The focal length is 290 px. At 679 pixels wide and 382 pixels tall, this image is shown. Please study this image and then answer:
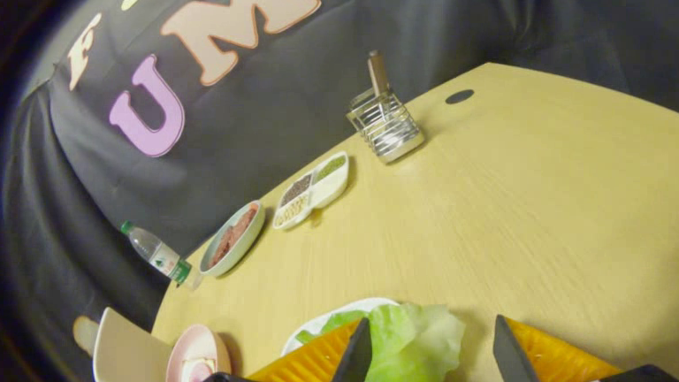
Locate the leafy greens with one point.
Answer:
(407,362)

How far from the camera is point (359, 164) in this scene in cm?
49.6

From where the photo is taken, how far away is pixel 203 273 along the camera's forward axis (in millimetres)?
530

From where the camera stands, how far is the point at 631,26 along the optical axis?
0.297 metres

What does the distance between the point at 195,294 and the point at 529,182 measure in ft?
2.215

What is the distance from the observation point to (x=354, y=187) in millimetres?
431

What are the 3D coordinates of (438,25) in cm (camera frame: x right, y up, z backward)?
(19.5, 46.1, -55.9)

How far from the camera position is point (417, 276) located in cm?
21.5

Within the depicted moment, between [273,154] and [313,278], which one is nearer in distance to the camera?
[313,278]

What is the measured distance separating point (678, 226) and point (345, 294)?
277 mm

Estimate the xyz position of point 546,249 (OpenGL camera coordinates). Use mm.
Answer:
(131, -44, -148)

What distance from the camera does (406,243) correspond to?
256mm

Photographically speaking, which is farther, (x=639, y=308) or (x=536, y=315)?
(x=536, y=315)

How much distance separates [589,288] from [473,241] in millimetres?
103

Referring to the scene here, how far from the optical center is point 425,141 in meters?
0.406

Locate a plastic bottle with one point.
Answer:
[156, 253]

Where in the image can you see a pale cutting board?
(127, 362)

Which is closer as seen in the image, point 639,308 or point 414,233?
point 639,308

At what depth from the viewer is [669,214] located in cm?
8.8

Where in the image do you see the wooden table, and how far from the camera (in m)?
(587,225), 0.136 m

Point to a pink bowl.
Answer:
(194,362)

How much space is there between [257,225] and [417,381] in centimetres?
46.7

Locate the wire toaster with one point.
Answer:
(385, 123)
